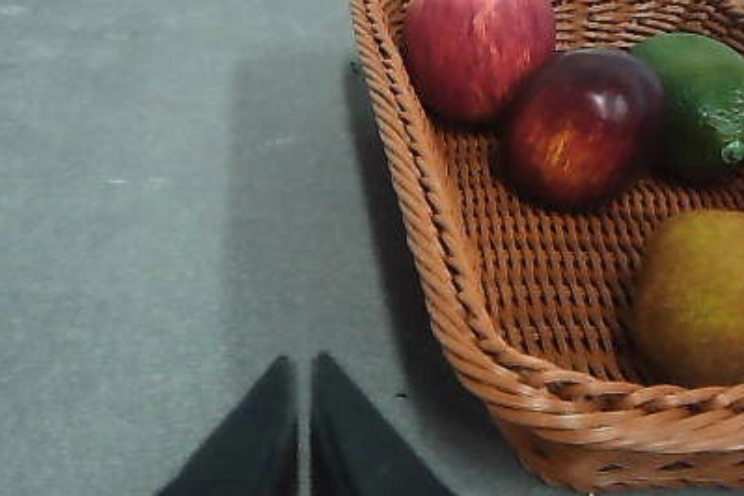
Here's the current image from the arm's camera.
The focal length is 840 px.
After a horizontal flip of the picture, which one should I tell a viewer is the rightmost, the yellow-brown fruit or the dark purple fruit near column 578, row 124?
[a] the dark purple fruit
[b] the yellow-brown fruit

a

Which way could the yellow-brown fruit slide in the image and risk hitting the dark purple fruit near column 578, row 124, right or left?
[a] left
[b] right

a

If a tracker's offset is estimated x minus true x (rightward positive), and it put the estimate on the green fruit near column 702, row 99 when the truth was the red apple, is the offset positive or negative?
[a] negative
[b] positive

b

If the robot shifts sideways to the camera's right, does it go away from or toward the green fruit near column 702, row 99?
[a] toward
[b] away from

a

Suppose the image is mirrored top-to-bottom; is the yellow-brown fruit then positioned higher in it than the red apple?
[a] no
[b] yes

b

